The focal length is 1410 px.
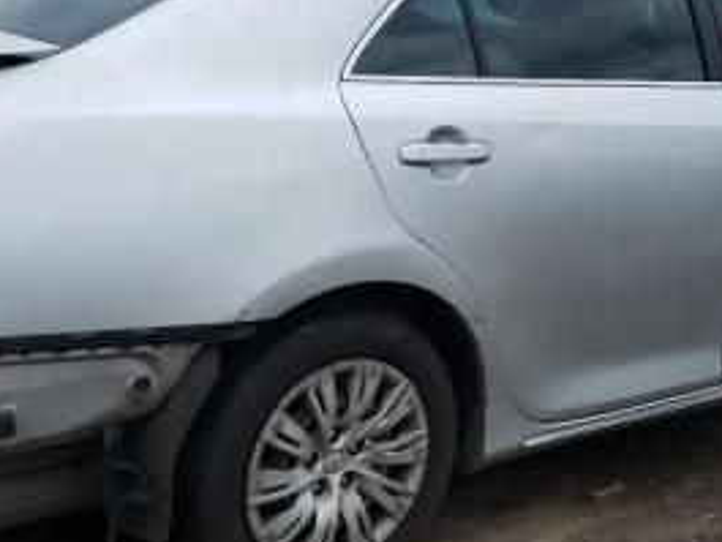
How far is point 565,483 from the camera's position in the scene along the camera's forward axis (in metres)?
4.10

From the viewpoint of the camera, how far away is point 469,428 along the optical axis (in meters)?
3.43

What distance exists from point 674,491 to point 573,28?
55.1 inches

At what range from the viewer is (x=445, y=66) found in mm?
3236

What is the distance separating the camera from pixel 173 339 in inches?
108

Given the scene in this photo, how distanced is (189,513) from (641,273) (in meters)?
1.34

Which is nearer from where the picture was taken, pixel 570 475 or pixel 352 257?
pixel 352 257

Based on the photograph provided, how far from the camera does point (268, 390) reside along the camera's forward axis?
2932 mm

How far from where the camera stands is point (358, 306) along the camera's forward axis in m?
3.09

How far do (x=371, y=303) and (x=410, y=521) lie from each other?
0.57 m

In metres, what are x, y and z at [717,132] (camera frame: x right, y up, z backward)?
(0.93, 0.36, -3.69)

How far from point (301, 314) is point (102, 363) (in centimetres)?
48

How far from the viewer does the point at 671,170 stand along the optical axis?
3.58 meters

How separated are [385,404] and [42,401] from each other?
843mm

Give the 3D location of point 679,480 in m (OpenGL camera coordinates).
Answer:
(0.94, -0.62, -4.15)

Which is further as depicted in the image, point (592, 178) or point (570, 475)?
point (570, 475)

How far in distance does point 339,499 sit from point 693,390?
3.92 ft

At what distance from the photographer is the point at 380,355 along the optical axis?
10.2 ft

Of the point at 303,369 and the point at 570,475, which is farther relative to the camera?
the point at 570,475

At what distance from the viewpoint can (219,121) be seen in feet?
9.24

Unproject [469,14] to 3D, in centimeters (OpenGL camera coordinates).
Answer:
(25, 60, -332)
